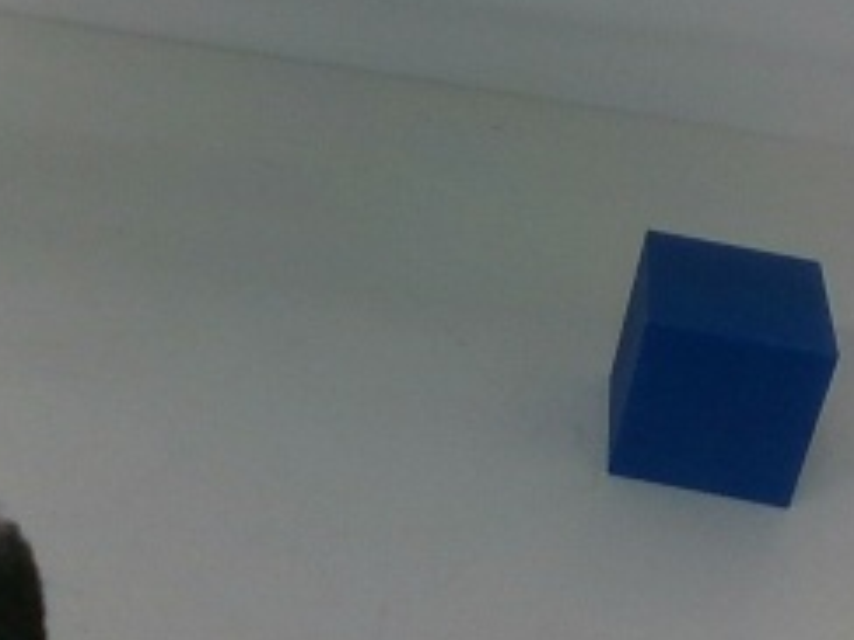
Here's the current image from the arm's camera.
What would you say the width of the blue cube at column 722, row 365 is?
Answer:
about 5.2 cm
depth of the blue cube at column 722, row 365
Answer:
about 39.9 cm
